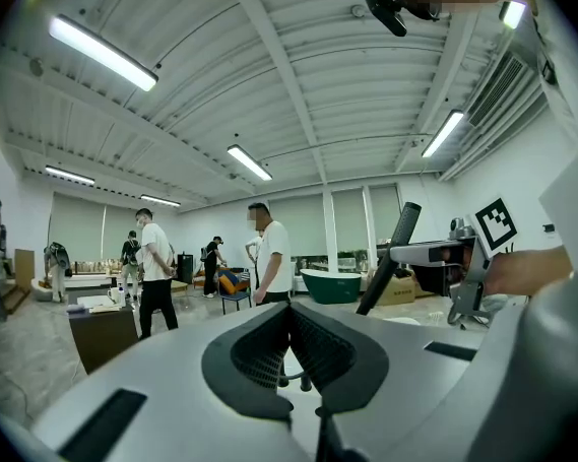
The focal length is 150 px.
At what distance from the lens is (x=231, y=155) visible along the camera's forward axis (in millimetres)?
2536

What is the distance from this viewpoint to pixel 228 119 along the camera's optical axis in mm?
1679

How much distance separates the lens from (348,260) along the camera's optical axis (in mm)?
3500

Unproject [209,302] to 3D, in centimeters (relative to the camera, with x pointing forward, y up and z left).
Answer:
(294.9, -155.9, 172.0)

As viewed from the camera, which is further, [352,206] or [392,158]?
[352,206]

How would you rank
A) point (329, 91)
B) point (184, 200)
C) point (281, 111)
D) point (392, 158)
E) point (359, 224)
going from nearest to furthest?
1. point (329, 91)
2. point (281, 111)
3. point (392, 158)
4. point (359, 224)
5. point (184, 200)

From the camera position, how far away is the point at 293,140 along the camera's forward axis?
7.449 feet

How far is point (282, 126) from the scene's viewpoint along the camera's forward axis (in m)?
1.934

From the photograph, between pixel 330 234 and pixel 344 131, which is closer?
pixel 344 131

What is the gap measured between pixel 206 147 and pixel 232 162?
632 millimetres

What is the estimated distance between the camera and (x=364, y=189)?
3.409 meters

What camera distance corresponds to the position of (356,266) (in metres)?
3.443

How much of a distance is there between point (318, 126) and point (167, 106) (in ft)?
6.653

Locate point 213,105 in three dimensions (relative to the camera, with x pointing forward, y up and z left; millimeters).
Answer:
(1408, 1511, 897)

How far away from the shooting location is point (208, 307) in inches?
105.39

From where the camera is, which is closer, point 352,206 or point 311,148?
point 311,148

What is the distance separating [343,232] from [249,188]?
2597 millimetres

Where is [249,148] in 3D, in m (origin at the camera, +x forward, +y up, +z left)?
(2.401, 1.420, 0.680)

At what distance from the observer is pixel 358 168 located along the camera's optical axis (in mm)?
3214

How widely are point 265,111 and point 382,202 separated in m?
3.150

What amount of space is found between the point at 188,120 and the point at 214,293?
362.0cm

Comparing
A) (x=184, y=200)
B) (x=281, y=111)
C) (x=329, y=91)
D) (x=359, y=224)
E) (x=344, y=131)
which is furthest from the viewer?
(x=184, y=200)

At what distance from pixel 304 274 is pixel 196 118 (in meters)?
3.133
